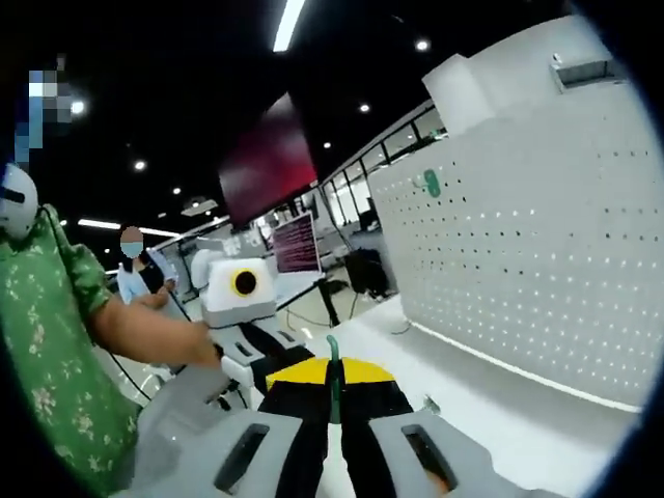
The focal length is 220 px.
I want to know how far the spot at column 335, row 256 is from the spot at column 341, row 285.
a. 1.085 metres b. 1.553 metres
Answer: b
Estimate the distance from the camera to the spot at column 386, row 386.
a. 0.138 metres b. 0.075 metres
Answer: b
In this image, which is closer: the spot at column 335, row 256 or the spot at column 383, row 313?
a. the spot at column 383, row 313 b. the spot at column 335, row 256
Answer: a
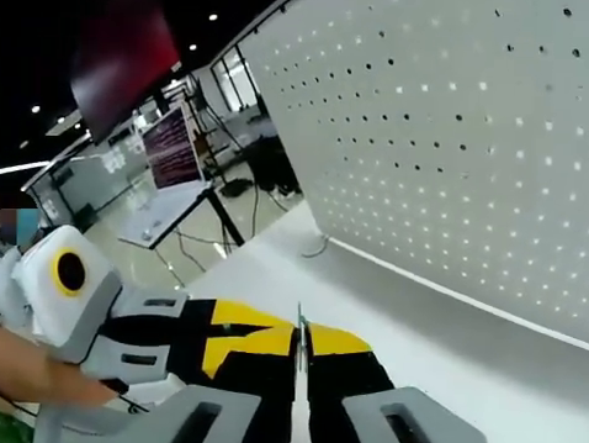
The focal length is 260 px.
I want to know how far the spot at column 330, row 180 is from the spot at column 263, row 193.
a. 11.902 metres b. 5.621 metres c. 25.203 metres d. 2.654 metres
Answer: d
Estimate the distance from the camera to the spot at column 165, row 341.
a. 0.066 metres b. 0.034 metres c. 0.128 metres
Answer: c
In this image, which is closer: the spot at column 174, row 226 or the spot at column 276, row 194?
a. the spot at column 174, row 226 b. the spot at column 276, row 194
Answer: a
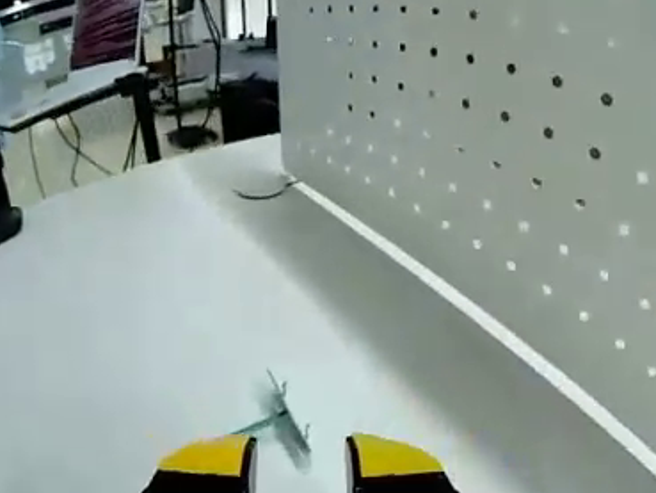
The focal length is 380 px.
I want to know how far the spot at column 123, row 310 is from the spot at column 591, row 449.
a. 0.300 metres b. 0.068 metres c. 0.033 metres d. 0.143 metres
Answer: a
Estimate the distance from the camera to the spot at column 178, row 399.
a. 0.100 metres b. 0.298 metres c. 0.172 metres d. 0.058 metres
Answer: c
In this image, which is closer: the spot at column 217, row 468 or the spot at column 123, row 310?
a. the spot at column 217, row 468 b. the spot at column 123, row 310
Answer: a
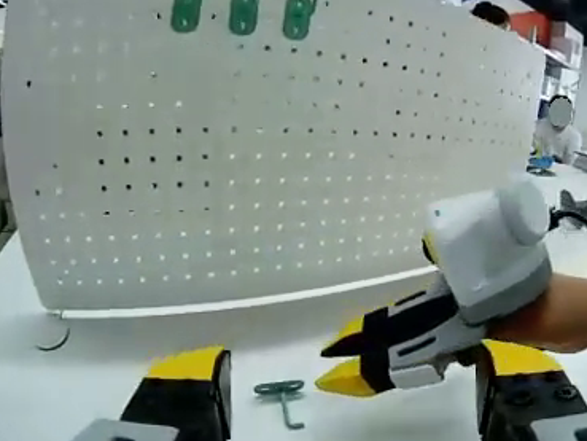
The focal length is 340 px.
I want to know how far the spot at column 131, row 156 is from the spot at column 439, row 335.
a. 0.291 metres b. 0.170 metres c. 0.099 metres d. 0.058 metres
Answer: a
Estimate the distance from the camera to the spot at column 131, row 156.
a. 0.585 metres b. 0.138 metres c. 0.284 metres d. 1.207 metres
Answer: c
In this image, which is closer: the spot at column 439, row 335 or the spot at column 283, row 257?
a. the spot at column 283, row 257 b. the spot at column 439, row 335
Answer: b
